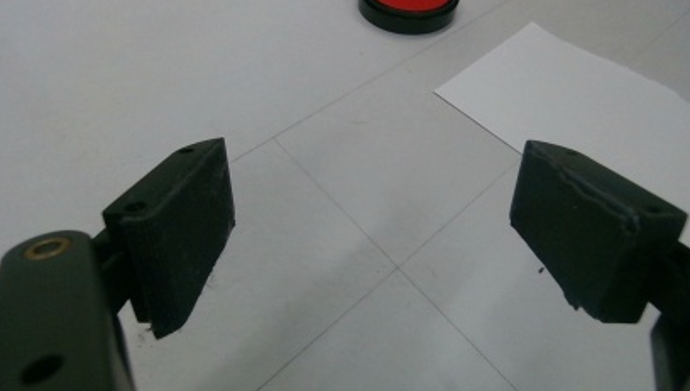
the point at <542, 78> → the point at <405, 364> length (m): 0.187
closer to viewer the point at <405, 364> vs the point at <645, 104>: point at <405, 364>
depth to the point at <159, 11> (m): 0.248
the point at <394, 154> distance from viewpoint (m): 0.189
